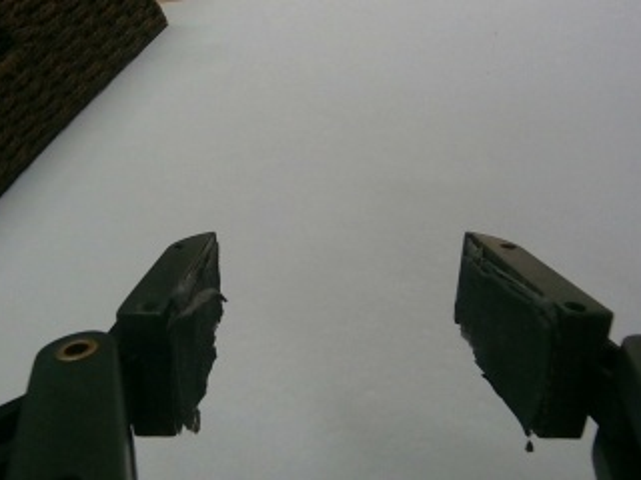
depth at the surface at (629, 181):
19.7cm
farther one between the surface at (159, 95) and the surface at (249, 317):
The surface at (159, 95)
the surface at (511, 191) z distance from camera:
21.1cm
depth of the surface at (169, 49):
41.7cm
